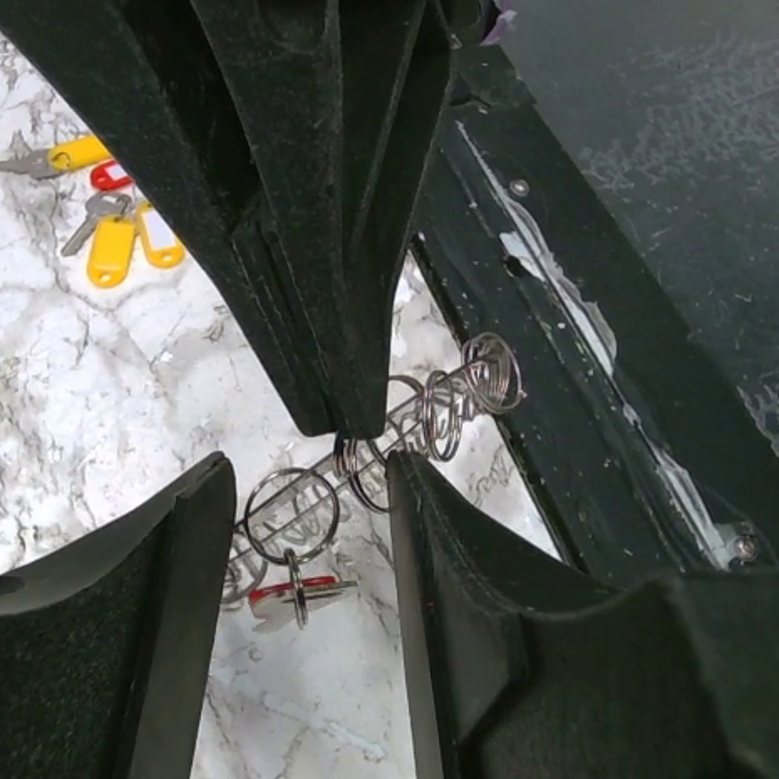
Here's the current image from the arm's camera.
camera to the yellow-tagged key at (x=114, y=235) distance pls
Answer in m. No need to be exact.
0.38

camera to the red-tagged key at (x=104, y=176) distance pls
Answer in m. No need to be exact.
0.40

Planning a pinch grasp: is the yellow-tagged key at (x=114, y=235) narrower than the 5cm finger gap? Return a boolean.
True

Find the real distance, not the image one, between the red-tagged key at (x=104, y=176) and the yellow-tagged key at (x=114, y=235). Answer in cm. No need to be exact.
5

